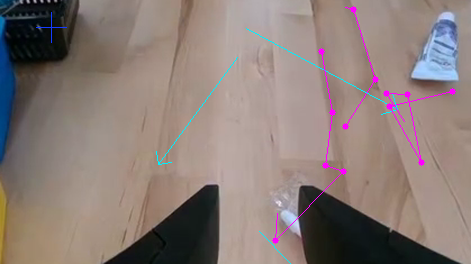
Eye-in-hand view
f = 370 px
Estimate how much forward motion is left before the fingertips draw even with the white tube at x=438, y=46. 25.2 centimetres
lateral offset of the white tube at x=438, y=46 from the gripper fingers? right: 18.6 centimetres
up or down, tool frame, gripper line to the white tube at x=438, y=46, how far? up: 2.4 centimetres
